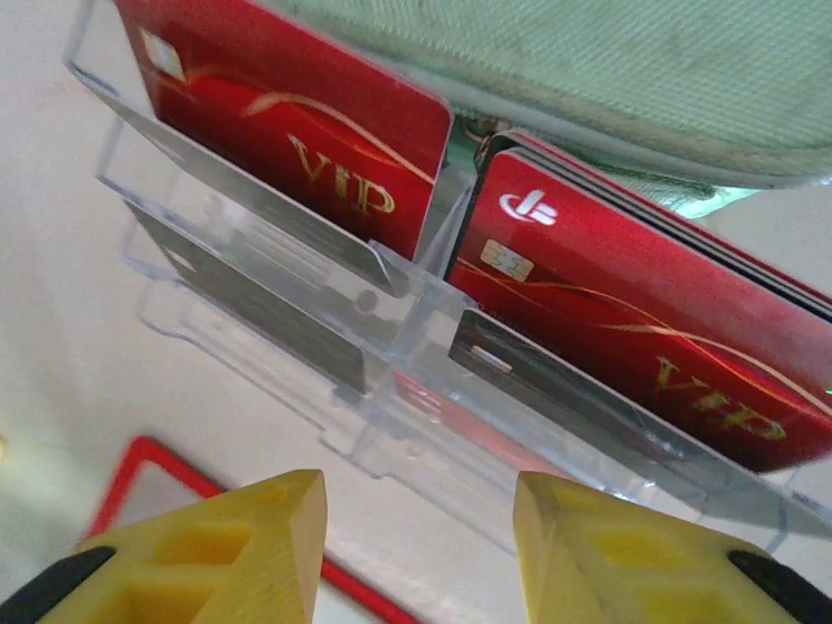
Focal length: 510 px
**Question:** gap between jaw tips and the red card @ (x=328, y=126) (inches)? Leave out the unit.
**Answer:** 3

